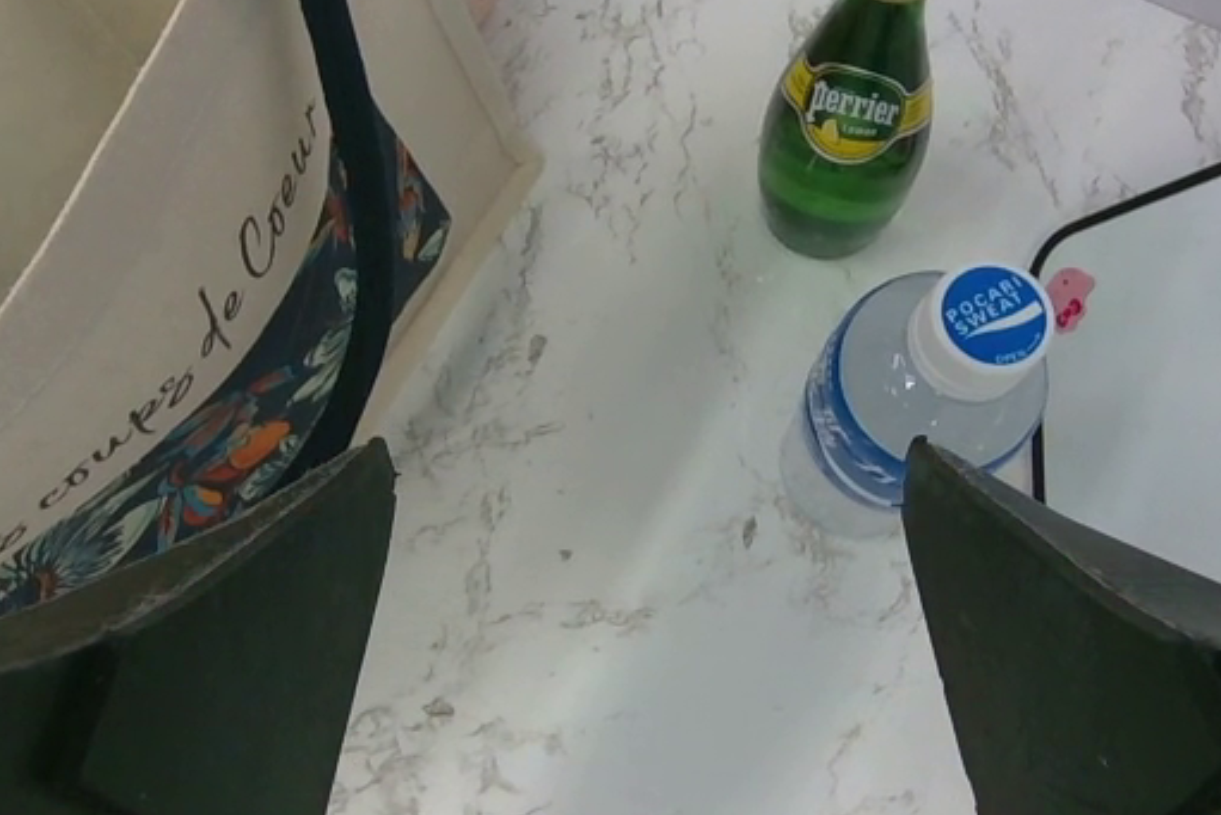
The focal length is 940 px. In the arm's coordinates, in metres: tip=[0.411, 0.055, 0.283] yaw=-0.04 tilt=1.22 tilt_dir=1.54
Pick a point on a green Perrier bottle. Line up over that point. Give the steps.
Green Perrier bottle: pixel (854, 94)
Spot straight below the gripper: (666, 610)
Gap right in the image ≈ 0.069 m
Gap up in the image ≈ 0.163 m
Image right, in the arm's axes = (cos(yaw), sin(yaw)) = (cos(-0.04), sin(-0.04)) = (0.999, -0.040)
Image up, in the arm's axes = (-sin(yaw), cos(yaw)) = (0.040, 0.999)
Move = gap right × image right + gap up × image up = 0.069 × (0.999, -0.040) + 0.163 × (0.040, 0.999) = (0.075, 0.160) m
Target = tip + move = (0.411, 0.055) + (0.075, 0.160) = (0.486, 0.215) m
Distance to move = √(0.075² + 0.160²) = 0.177 m
Already lined up (within 0.02 m)? 0.177 ≥ 0.02, so no
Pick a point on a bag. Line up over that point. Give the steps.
Bag: pixel (111, 321)
Spot straight below the gripper: (666, 610)
Gap right in the image ≈ -0.125 m
Gap up in the image ≈ 0.048 m
Image right, in the arm's axes = (cos(yaw), sin(yaw)) = (cos(-0.04), sin(-0.04)) = (0.999, -0.040)
Image up, in the arm's axes = (-sin(yaw), cos(yaw)) = (0.040, 0.999)
Move = gap right × image right + gap up × image up = -0.125 × (0.999, -0.040) + 0.048 × (0.040, 0.999) = (-0.123, 0.053) m
Target = tip + move = (0.411, 0.055) + (-0.123, 0.053) = (0.288, 0.108) m
Distance to move = √((-0.123)² + 0.053²) = 0.134 m
Already lined up (within 0.02 m)? 0.134 ≥ 0.02, so no
